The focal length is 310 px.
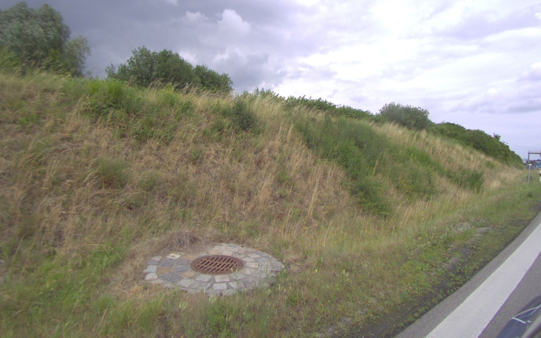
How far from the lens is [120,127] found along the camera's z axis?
779 cm

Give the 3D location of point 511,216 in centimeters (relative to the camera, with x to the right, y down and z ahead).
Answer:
(682, 130, 888)

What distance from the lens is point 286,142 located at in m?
11.7

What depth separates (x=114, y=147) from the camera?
703 cm

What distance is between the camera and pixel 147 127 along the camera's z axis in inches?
317

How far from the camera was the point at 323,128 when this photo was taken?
15.0 meters

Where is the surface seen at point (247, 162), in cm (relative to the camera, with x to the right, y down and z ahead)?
(-67, -19, 916)

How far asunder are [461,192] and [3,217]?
18.6 meters

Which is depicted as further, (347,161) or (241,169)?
(347,161)

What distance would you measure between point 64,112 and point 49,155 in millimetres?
1819

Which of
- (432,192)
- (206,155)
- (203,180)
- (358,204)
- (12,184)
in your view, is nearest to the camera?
(12,184)

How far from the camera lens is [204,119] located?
10.0 meters

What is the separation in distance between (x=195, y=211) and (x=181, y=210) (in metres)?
0.29

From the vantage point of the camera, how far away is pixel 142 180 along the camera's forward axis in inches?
255

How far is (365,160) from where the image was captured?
11.6m

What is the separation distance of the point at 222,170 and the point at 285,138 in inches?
173

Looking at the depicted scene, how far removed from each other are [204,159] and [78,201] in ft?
10.9

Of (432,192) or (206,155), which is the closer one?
(206,155)

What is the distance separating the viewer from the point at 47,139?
599cm

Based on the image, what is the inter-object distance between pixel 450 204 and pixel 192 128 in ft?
35.3

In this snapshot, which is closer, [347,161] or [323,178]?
[323,178]

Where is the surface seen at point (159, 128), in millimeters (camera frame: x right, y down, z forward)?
(-2981, -1040, 8393)

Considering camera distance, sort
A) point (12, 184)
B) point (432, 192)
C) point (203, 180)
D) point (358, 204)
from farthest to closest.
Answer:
point (432, 192)
point (358, 204)
point (203, 180)
point (12, 184)
